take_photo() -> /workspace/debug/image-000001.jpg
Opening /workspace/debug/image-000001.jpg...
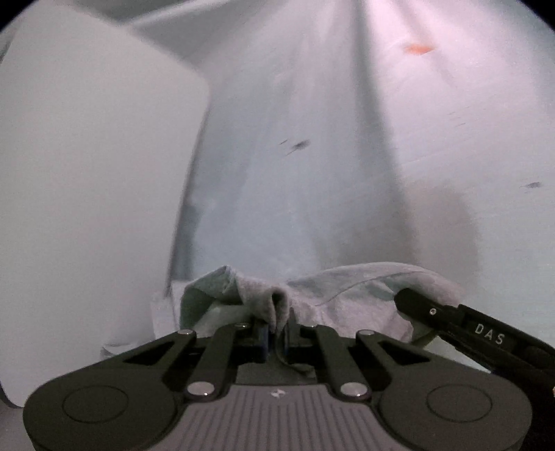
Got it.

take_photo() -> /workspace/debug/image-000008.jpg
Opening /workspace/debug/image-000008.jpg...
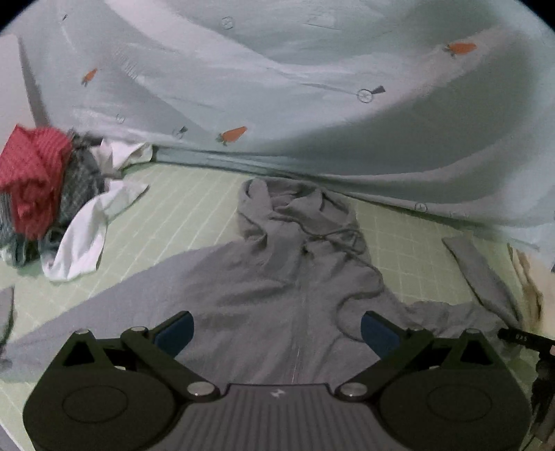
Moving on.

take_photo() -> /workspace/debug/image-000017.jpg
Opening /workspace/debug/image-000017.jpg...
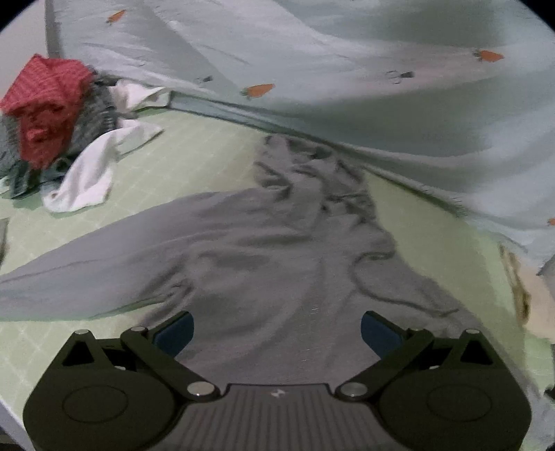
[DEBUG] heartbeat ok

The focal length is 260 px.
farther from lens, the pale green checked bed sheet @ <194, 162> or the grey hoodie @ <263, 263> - The pale green checked bed sheet
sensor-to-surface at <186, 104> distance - 55.1 cm
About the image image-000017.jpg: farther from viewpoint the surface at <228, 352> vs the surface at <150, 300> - The surface at <150, 300>
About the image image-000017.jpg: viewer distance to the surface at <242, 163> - 45.7 cm
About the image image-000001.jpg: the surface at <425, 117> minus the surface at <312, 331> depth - 30.1 cm
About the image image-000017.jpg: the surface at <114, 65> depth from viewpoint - 45.8 cm
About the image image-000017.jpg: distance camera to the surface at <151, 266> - 28.9 cm
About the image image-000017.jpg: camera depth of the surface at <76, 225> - 29.6 cm
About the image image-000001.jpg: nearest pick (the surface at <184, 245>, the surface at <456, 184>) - The surface at <456, 184>
